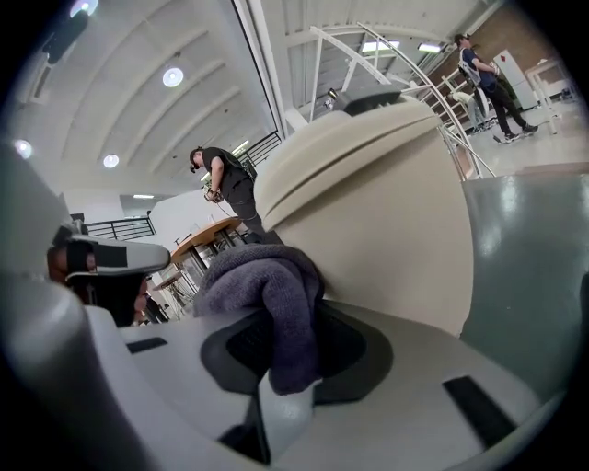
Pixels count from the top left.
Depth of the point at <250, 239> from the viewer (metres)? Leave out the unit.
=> 2.05
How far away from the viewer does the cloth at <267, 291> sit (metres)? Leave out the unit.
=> 0.09
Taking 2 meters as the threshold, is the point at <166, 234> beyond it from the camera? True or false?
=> True.
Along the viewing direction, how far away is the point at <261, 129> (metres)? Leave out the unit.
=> 6.25
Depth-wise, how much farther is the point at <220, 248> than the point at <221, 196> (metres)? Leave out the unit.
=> 0.75
